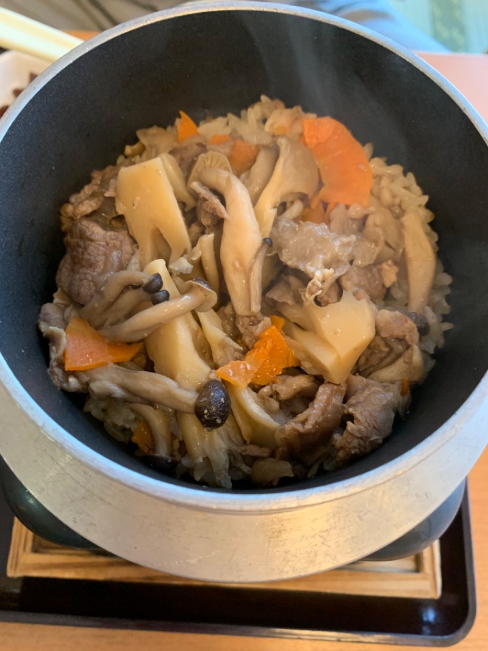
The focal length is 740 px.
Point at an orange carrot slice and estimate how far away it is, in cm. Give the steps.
Position in the image: (338, 161)
Edges: (316, 118), (361, 205)
Span in the image = √((361 − 316)² + (205 − 118)²) = 98 px
Real span ≈ 3.3 cm
Distance = focal length × real span ÷ span in the image = 740 × 3.3 ÷ 98 = 24.9 cm
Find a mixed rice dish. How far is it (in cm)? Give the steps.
Position in the image: (246, 298)
Edges: (41, 331), (438, 262)
Span in the image = √((438 − 41)² + (331 − 262)²) = 403 px
Real span ≈ 12.0 cm
Distance = focal length × real span ÷ span in the image = 740 × 12.0 ÷ 403 = 22.0 cm
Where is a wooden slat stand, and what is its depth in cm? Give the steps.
Position in the image: (332, 581)
Edges: (10, 558), (440, 581)
Span in the image = √((440 − 10)² + (581 − 558)²) = 431 px
Real span ≈ 13.5 cm
Distance = focal length × real span ÷ span in the image = 740 × 13.5 ÷ 431 = 23.2 cm
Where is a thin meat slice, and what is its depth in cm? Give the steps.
Position in the image: (366, 416)
Edges: (346, 460), (380, 384)
Span in the image = √((380 − 346)² + (460 − 384)²) = 83 px
Real span ≈ 2.2 cm
Distance = focal length × real span ÷ span in the image = 740 × 2.2 ÷ 83 = 19.6 cm
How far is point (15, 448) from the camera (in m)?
0.20
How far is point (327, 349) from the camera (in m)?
0.21
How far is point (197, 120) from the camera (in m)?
0.26
